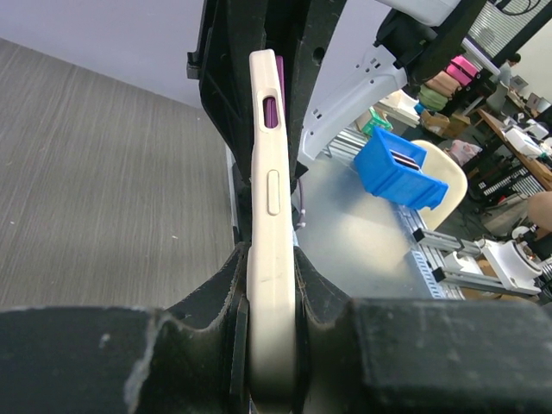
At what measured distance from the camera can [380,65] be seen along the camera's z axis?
18.24 inches

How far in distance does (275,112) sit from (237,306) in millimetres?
74

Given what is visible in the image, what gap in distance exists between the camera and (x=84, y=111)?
1.847ft

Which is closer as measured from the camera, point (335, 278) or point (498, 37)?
point (335, 278)

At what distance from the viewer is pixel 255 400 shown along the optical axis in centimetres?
7.9

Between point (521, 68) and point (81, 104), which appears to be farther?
point (521, 68)

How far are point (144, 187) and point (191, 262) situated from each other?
14.5 cm

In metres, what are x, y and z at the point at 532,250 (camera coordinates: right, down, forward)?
(0.683, 0.111, 0.894)

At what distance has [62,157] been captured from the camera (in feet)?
1.58

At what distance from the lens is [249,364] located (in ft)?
0.26

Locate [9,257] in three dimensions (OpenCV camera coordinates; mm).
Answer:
(-295, 54, 368)

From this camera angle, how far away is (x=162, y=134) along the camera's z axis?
0.63m

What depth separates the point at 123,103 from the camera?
0.62 meters

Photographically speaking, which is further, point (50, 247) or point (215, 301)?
point (50, 247)

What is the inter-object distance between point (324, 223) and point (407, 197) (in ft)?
1.07

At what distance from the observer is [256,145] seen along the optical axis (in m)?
0.12

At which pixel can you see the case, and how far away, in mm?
(270, 216), 99 mm

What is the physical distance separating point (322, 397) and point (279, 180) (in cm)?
6.4
